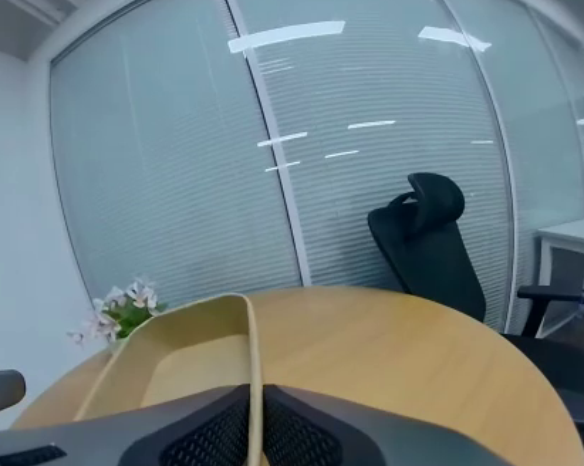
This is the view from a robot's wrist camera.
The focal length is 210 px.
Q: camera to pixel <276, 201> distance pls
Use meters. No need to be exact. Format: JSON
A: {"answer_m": 0.79}
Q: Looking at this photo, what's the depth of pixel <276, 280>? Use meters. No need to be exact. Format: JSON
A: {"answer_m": 0.81}
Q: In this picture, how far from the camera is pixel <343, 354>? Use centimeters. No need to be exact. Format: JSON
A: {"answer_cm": 31}
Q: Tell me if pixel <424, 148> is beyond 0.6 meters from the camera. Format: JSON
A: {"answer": true}
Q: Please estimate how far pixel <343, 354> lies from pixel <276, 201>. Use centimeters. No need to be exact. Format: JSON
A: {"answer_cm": 59}
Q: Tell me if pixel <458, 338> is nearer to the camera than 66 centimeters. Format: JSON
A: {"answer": true}
